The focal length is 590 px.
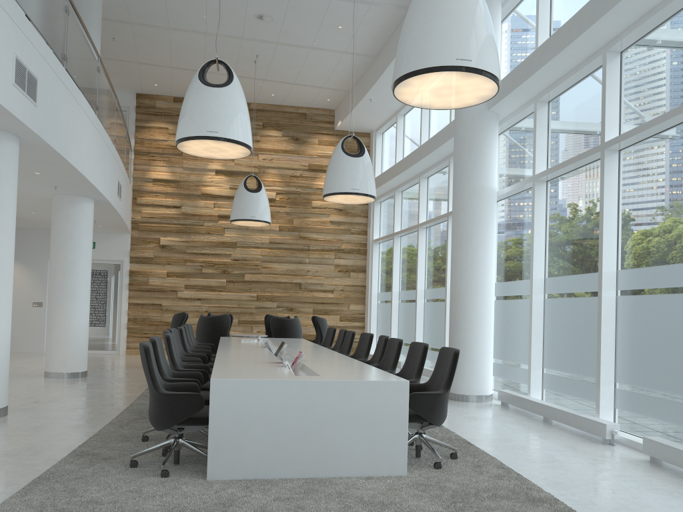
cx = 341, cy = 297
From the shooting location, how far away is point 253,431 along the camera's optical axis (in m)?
4.32

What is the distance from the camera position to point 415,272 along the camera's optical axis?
1323 cm

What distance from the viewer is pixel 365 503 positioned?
386 centimetres

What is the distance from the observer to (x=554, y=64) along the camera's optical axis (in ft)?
23.2

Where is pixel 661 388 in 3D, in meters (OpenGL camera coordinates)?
(3.07, -0.88, -5.67)

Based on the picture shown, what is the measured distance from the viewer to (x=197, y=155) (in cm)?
714

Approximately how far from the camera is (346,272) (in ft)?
52.2

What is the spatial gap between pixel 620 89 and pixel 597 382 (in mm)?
3228

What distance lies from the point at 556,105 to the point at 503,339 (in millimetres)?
3486

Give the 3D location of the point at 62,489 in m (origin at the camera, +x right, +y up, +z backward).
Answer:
(-1.86, -1.29, -3.94)

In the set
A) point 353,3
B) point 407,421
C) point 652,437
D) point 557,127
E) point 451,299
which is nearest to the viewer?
point 407,421

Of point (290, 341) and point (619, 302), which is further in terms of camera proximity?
point (290, 341)

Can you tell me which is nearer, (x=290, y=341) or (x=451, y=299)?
(x=451, y=299)

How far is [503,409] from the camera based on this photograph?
8005 mm

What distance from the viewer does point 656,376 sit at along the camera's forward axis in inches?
227

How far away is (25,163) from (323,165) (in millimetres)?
8973

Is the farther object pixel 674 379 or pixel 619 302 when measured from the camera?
pixel 619 302

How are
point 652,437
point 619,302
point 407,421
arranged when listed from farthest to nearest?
point 619,302, point 652,437, point 407,421

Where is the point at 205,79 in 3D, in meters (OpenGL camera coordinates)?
(-1.54, 2.47, -6.69)

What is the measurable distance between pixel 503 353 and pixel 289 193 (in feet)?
27.6

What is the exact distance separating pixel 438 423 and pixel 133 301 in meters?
11.9

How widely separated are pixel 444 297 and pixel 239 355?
605 cm

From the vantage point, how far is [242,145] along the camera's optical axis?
261 inches
